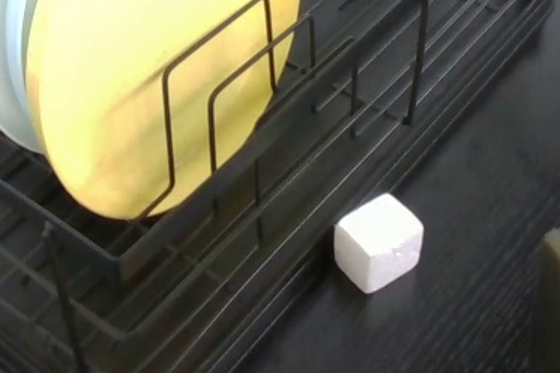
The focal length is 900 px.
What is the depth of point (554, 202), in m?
0.526
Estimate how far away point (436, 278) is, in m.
0.487
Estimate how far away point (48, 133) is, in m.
0.416
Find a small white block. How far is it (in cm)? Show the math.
Position in the image: (380, 242)
Edges: (340, 267), (416, 217)
Apparent size = √((416 − 340)² + (267 − 217)²) = 91 px
True size ≈ 4.9 cm
Depth = focal length × true size ÷ apparent size = 900 × 4.9 ÷ 91 = 48.5 cm
